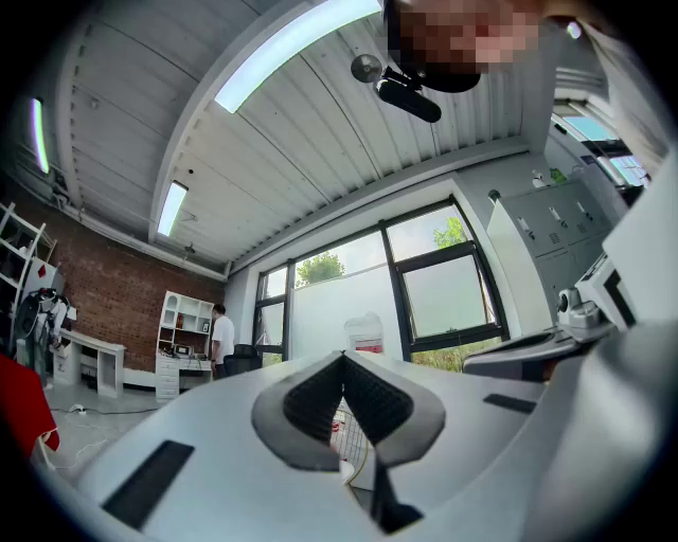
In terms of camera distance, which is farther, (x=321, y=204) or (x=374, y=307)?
(x=321, y=204)

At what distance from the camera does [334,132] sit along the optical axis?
120.4cm

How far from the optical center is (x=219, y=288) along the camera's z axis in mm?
3106

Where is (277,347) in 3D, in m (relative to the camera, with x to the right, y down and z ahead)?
(-0.978, 1.196, 2.253)

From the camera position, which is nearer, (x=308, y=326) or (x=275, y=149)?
(x=275, y=149)

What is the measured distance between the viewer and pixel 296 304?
238.1 cm

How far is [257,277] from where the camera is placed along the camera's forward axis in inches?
119.09

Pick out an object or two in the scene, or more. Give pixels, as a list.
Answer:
- brick wall (107, 292)

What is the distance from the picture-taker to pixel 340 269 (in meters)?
2.153

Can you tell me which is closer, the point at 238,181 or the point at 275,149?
the point at 275,149

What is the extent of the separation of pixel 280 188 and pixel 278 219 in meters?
0.556

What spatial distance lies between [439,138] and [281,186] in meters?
1.823

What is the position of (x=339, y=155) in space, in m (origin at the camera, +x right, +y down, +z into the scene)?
(-0.004, -1.191, 1.423)

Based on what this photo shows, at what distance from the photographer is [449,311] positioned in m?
1.319

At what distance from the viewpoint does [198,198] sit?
1.605 meters

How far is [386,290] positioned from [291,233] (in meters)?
1.544

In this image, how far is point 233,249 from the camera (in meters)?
2.757

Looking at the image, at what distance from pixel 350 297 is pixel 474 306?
1329 mm
